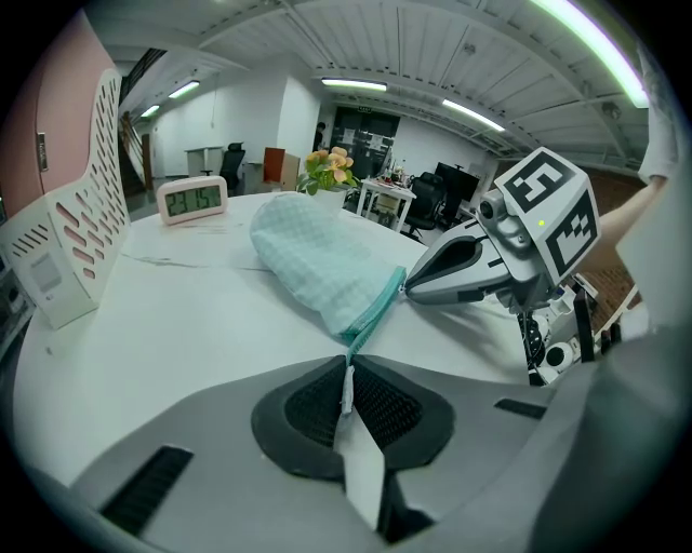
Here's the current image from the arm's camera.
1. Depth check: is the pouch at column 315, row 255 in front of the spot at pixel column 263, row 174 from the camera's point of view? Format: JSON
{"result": true}
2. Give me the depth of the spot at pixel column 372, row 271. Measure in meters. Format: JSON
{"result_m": 0.182}
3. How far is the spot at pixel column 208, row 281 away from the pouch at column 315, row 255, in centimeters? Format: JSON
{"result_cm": 12.0}
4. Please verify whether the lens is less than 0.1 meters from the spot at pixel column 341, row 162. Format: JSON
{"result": false}
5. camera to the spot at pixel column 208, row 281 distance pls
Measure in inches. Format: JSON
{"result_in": 5.6}
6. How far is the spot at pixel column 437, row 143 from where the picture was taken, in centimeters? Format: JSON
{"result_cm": 326.0}
